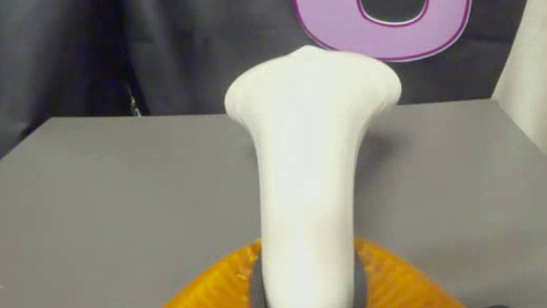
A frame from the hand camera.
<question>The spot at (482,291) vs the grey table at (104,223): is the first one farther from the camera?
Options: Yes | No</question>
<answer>No</answer>
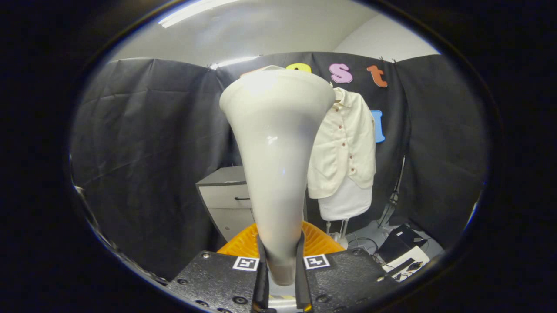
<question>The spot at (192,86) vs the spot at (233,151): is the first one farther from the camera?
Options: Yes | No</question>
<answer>No</answer>
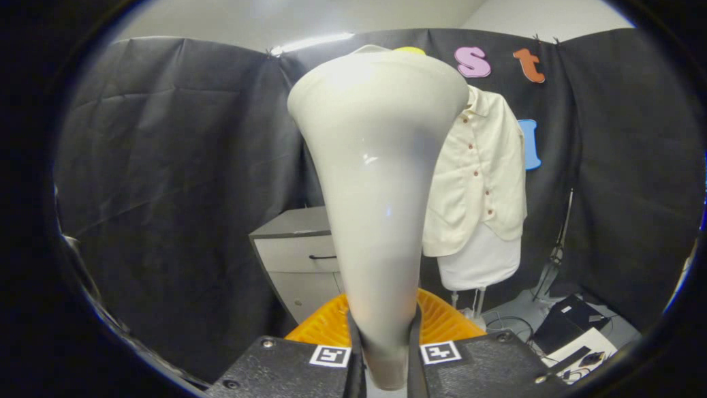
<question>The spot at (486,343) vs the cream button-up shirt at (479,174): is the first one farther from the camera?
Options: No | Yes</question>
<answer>No</answer>
